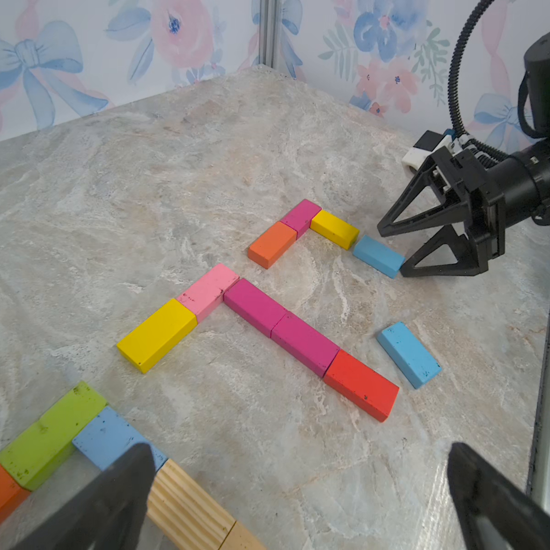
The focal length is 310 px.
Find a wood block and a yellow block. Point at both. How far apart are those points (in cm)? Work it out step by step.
Wood block: at (31, 457), depth ≈ 20.2 cm
Yellow block: at (153, 338), depth ≈ 26.4 cm
Difference across the image ≈ 8.0 cm
Depth difference = 26.4 - 20.2 = 6.2 cm
Total distance = √(difference across the image² + depth difference²) = √(8.0² + 6.2²) = 10.1 cm
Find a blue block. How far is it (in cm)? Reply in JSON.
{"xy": [398, 340], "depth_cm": 29.8}
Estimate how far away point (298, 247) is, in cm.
37.8
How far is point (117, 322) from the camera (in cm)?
28.4
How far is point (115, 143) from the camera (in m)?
0.456
